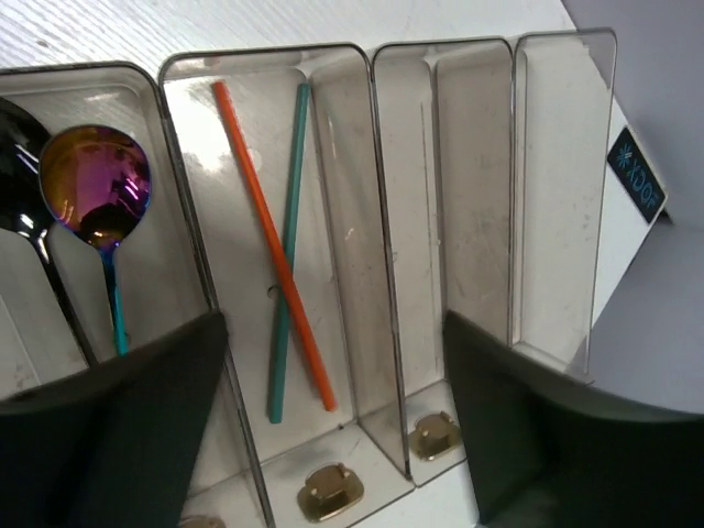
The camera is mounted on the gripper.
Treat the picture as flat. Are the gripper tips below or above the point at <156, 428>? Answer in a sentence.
In the picture, the gripper tips are above the point at <156, 428>.

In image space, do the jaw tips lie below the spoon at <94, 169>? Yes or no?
Yes.

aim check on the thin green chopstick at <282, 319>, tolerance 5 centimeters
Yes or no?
no

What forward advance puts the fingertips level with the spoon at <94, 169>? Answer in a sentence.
The approach depth from the fingertips to the spoon at <94, 169> is about 4.6 centimeters.

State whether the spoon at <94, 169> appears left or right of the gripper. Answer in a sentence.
Relative to the gripper, the spoon at <94, 169> is on the left.

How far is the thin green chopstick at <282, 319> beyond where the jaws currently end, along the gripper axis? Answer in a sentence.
The remaining forward travel before the fingers are even with the thin green chopstick at <282, 319> is 5.0 centimeters.

